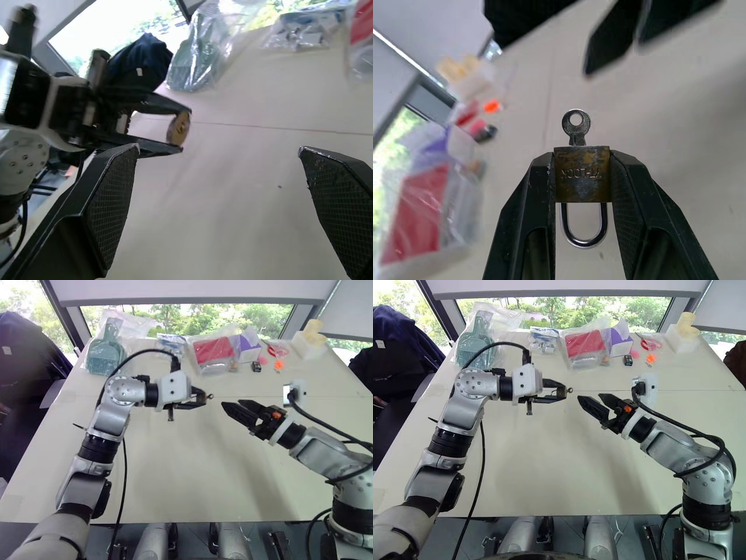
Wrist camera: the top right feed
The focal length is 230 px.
Quick one: depth of the small dull-brass padlock at <581, 182>? Round it.
about 9 cm
Quick one: depth of the spot at pixel <474, 99>? Round it.
about 64 cm
Quick one: depth of the spot at pixel <407, 136>? Round it.
about 44 cm
Quick one: depth of the spot at pixel <633, 161>? Round it.
about 8 cm
Quick one: depth of the spot at pixel <533, 217>? Round it.
about 6 cm
Quick one: depth of the spot at pixel <396, 84>? Round it.
about 83 cm
Ranking the spot at pixel <463, 151> and the spot at pixel <490, 16> by distance from the camera, which comes out farther?
the spot at pixel <490, 16>
